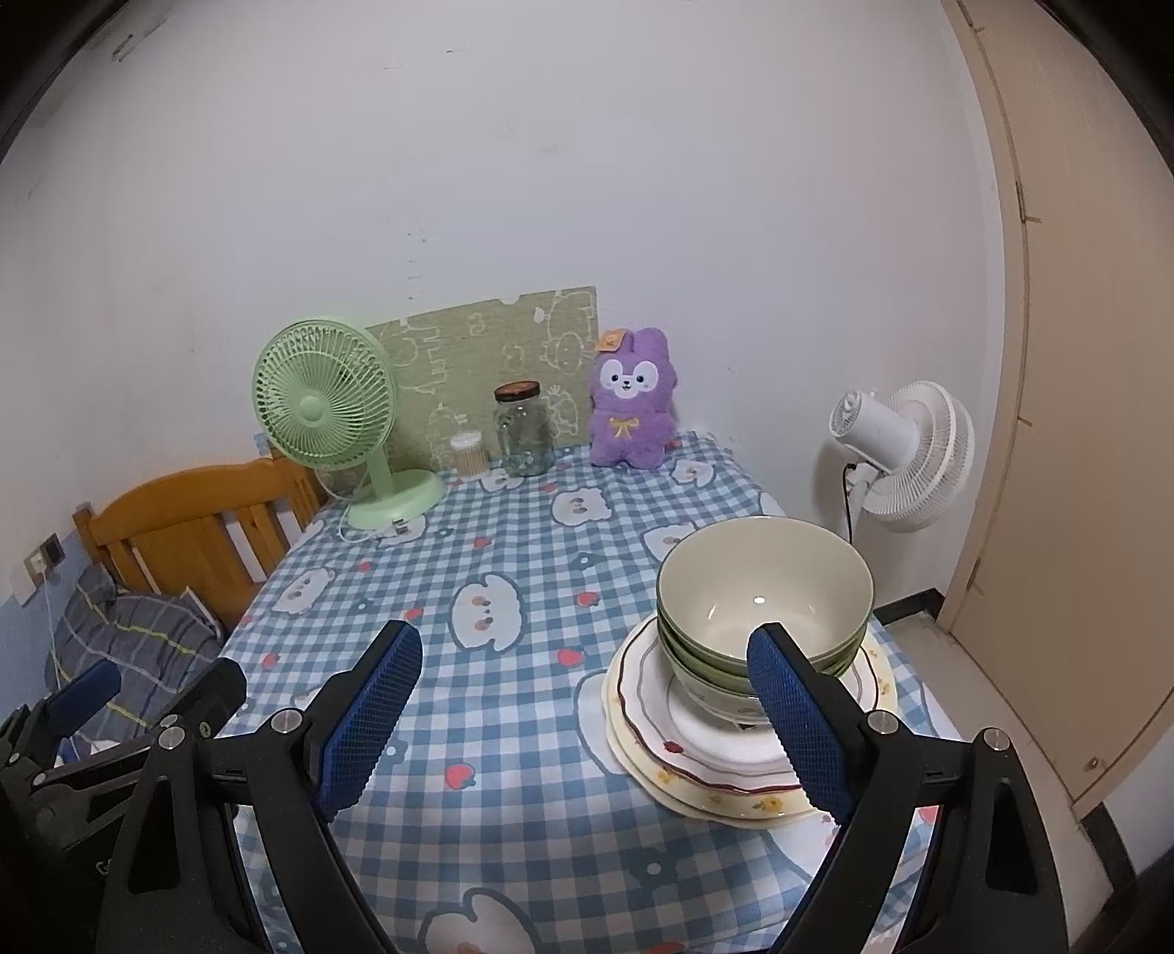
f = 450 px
Question: Tell me how wide the purple plush toy is.
(A) 23 cm (B) 4 cm (C) 7 cm (D) 12 cm
Answer: (D) 12 cm

Question: Give an estimate of the distance between the purple plush toy seen at 633,382 and the white fan seen at 915,439.
(A) 19 cm (B) 11 cm (C) 31 cm (D) 51 cm
Answer: (D) 51 cm

Question: How much distance separates the camera from the white fan seen at 915,439?
(A) 41 cm (B) 63 cm (C) 26 cm
Answer: (B) 63 cm

Question: Which of the purple plush toy or the green fan seen at 323,385 is the shorter distance from the camera?
(A) the purple plush toy (B) the green fan
Answer: (B) the green fan

